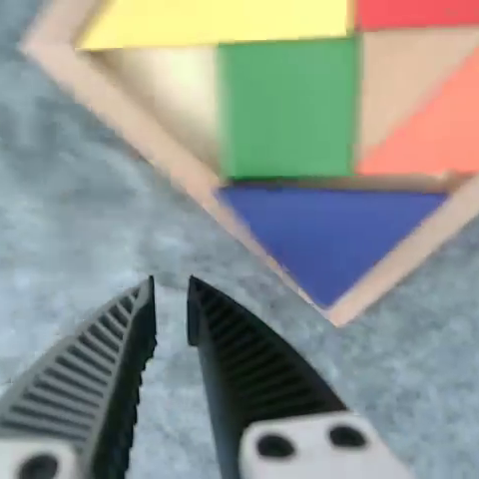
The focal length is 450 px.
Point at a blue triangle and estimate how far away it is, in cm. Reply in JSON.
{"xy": [332, 230], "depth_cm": 12.6}
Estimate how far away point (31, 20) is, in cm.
11.5
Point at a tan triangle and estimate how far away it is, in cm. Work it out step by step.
Location: (412, 81)
Opposite edges: (371, 32), (431, 98)
Apparent size = √((431 − 371)² + (98 − 32)²) = 89 px
True size ≈ 2.3 cm
Distance from the camera = focal length × true size ÷ apparent size = 450 × 2.3 ÷ 89 = 11.6 cm
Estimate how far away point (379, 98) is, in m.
0.115
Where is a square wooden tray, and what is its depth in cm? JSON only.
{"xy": [134, 136], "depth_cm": 12.0}
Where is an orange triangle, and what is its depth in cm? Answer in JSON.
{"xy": [443, 130], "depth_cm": 11.6}
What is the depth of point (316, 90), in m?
0.112
